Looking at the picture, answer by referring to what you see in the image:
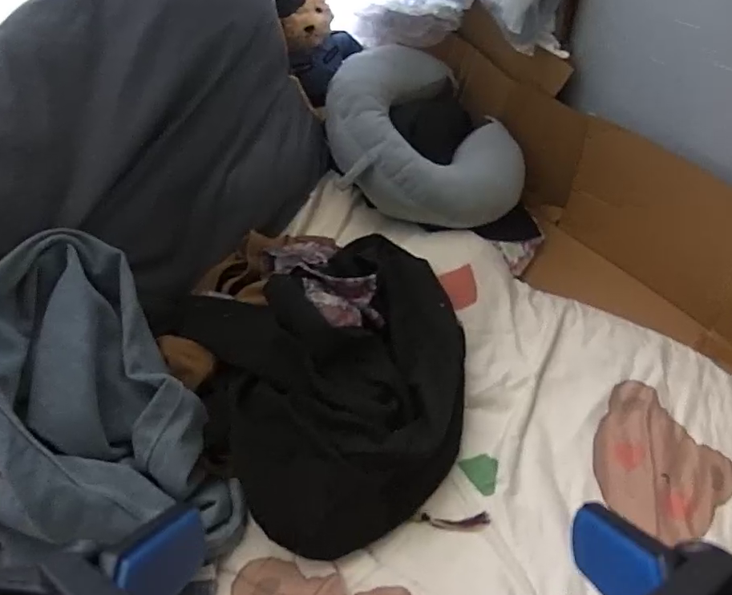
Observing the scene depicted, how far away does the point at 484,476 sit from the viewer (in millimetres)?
615

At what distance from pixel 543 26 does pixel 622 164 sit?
22.8cm

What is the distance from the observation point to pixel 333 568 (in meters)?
0.543

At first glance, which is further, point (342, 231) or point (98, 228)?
point (342, 231)

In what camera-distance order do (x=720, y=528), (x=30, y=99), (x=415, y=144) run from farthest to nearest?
(x=415, y=144)
(x=720, y=528)
(x=30, y=99)

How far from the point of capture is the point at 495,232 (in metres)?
0.813

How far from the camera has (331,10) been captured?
780 millimetres

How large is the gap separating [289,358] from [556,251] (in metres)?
0.509

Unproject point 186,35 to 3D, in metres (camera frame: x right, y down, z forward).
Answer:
(-0.191, -0.284, 0.568)

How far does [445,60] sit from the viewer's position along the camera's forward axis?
838 mm

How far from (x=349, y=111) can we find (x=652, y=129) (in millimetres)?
421

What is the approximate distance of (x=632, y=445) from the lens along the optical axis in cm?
63.3

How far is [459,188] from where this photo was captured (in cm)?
74.6

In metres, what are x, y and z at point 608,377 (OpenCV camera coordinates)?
(0.306, 0.096, 0.697)

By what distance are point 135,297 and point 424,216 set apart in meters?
0.374

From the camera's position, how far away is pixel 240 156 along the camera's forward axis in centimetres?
68.3

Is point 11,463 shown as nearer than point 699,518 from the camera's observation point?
Yes
